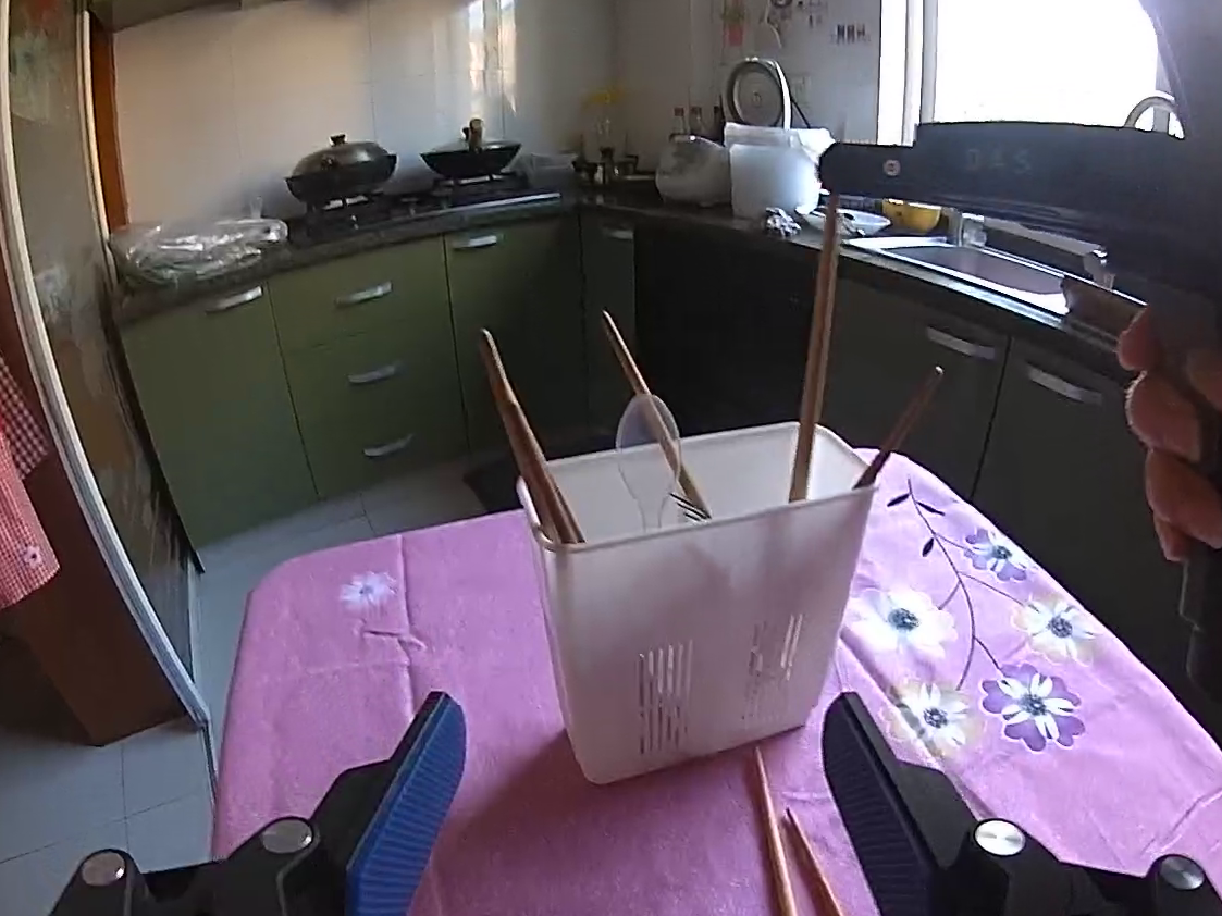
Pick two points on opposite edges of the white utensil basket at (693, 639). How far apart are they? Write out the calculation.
Actual size: about 13.4 cm
Edge pixels: (546, 628), (854, 567)
Size in the image = sqrt((854 - 546)^2 + (628 - 567)^2) = 314 px
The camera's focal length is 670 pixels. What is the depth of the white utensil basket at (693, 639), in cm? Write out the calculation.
Distance = focal length * actual size / size in the image = 670 * 13.4 / 314 = 28.6 cm
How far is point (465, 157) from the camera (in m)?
1.624
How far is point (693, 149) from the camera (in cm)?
142.8
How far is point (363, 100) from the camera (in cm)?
161.8
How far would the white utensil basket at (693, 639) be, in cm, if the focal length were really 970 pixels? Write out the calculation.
Distance = focal length * actual size / size in the image = 970 * 13.4 / 314 = 41.4 cm
